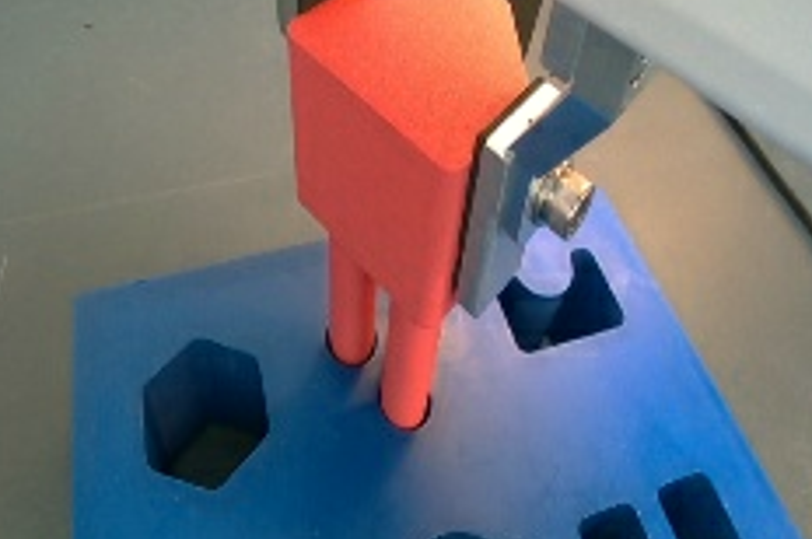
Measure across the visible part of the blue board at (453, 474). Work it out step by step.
Real size ≈ 23.4 cm
Edges: (75, 474), (761, 474)
Size in the image = 761 - 75 = 686 px
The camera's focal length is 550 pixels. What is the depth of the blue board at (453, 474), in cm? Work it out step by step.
Depth = focal length · real size / size in the image = 550 · 23.4 / 686 = 18.8 cm
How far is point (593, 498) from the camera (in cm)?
18.4
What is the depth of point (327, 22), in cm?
12.9
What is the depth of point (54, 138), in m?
0.303
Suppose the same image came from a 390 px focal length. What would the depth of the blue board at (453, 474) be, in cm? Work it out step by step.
Depth = focal length · real size / size in the image = 390 · 23.4 / 686 = 13.3 cm
